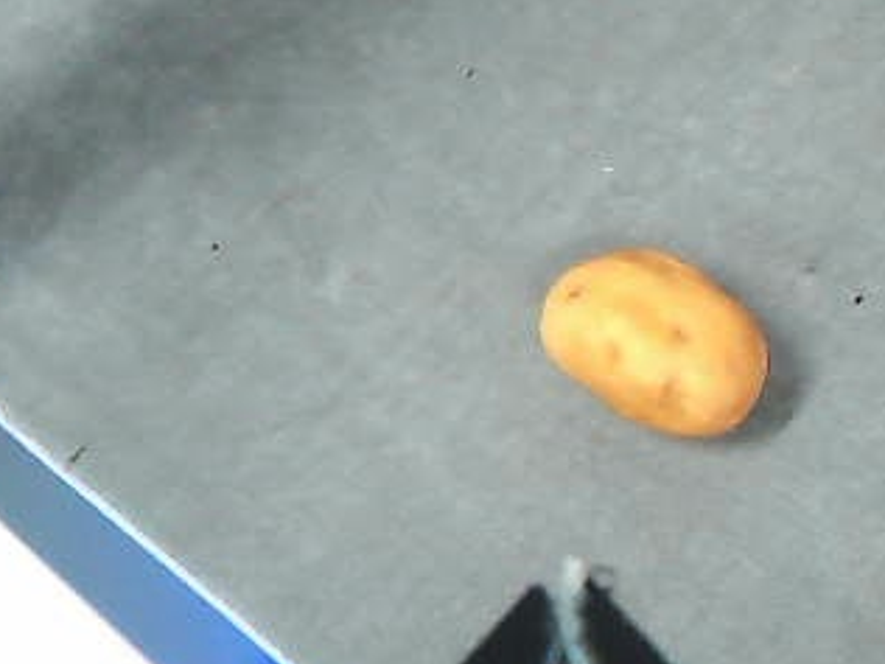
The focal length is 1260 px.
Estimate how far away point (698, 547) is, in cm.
47.6
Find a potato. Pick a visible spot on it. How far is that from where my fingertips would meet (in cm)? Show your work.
Where the fingertips would meet: pixel (566, 614), depth ≈ 13.4 cm
Potato: pixel (637, 320), depth ≈ 46.4 cm
Forward = object depth − fingertip depth = 46.4 − 13.4 = 33.0 cm
Right of the fingertips ≈ 2.6 cm
Down from the fingertips ≈ -4.4 cm
Straight-line distance = √(forward² + right² + down²) = √(33.0² + 2.6² + (-4.4)²) = 33.4 cm
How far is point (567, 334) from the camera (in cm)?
48.1
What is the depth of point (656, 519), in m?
0.483
